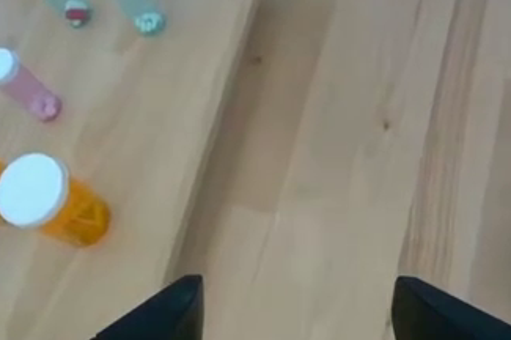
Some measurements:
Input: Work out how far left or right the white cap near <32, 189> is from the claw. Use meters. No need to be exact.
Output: 0.14 m left
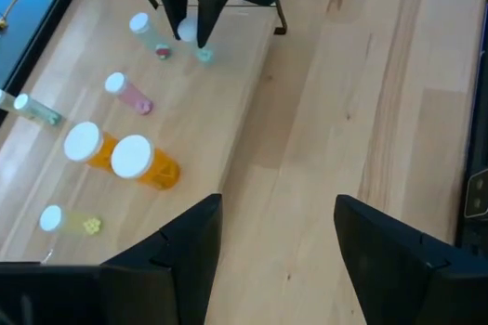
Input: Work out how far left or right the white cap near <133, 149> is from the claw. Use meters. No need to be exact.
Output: 0.13 m left
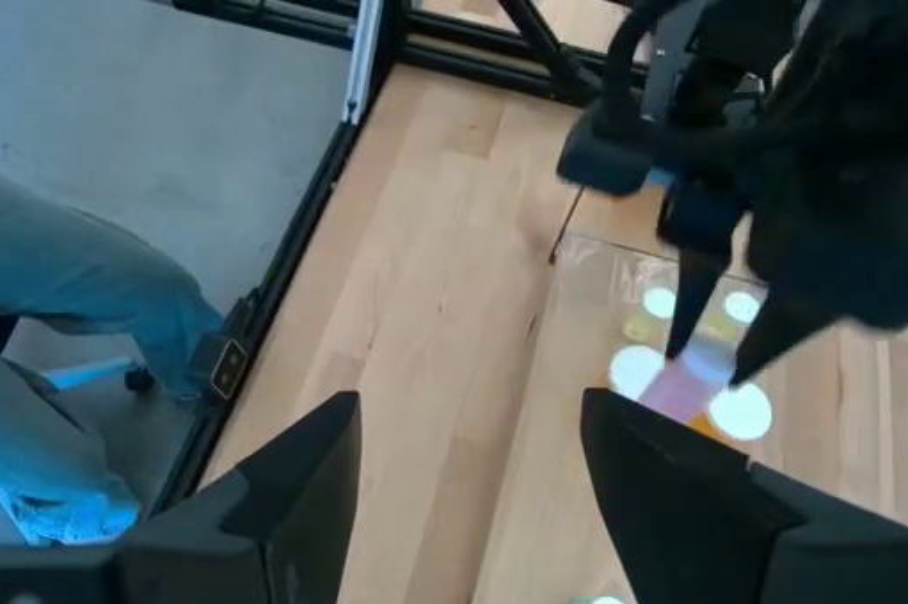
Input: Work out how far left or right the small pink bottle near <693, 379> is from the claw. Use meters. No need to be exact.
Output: 0.11 m right
